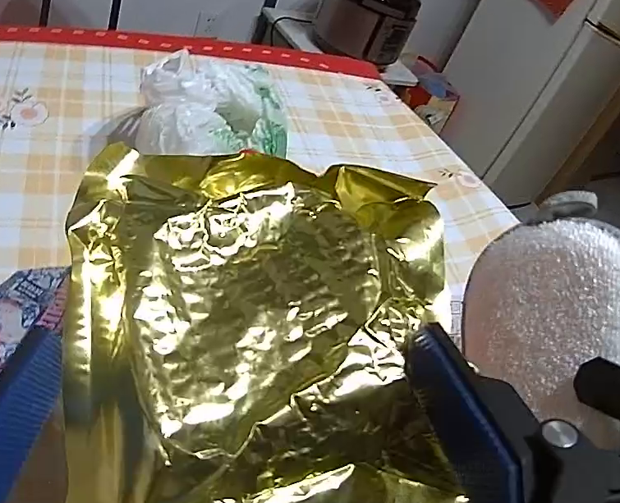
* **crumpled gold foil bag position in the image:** (250, 355)
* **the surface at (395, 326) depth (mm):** 125
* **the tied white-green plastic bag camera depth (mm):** 374
